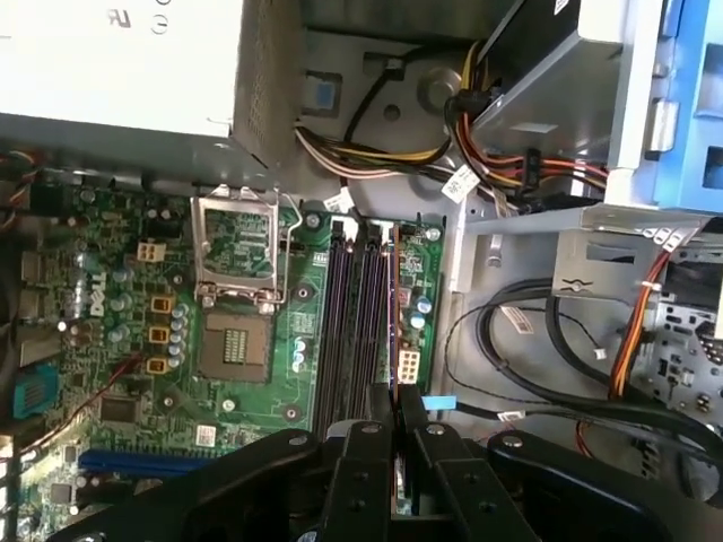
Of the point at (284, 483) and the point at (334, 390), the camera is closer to the point at (284, 483).
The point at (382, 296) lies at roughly 27.0 cm from the camera.
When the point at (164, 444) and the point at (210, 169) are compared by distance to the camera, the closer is the point at (210, 169).
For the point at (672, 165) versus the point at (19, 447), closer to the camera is the point at (672, 165).
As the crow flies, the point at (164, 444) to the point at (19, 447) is 7.6 cm.
